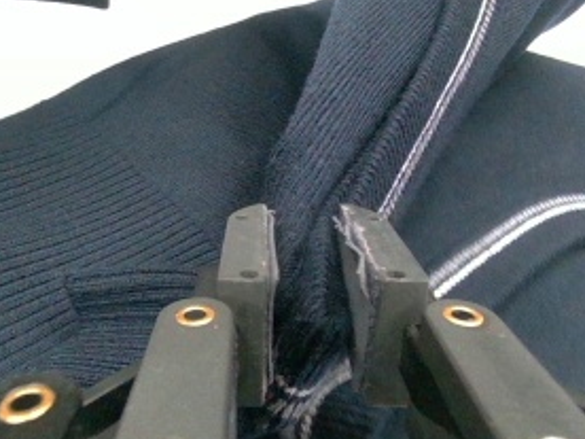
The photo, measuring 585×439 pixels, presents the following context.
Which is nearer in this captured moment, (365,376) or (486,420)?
(486,420)

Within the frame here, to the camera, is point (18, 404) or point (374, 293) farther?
point (374, 293)

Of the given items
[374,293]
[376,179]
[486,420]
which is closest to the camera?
[486,420]

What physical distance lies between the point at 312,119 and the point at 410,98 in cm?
3.5

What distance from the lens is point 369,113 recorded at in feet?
0.498

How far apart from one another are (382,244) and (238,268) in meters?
0.031

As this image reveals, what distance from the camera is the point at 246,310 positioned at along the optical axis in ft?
0.270

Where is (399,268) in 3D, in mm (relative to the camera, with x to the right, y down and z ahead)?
(20, 9, 87)

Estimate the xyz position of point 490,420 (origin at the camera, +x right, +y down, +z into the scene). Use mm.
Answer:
(23, 23, 54)

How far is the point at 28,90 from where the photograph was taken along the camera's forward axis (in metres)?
0.260

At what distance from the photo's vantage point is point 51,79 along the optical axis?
0.883ft

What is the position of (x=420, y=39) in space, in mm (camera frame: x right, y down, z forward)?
(44, -62, 164)

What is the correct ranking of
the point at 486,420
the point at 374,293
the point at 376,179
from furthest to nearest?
the point at 376,179, the point at 374,293, the point at 486,420

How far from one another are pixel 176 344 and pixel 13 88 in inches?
10.29

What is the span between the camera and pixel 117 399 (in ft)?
0.224

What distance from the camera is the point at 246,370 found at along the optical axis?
0.278 feet

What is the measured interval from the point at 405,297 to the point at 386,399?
0.070 feet

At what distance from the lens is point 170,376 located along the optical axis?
0.059 m

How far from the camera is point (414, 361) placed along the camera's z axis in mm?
78

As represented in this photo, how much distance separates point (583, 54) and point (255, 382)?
365mm

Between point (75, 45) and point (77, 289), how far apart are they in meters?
0.217

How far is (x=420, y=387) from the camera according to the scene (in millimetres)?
75

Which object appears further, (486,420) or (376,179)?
(376,179)
